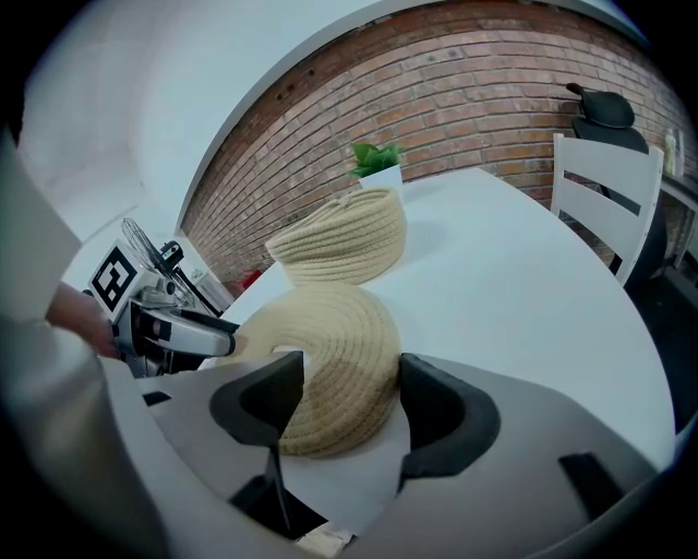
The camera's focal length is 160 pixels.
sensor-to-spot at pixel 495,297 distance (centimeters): 11.1
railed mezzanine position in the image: Not in this picture.
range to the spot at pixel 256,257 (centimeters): 139.2
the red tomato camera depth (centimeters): No red tomato in this image.
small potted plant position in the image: 380,164
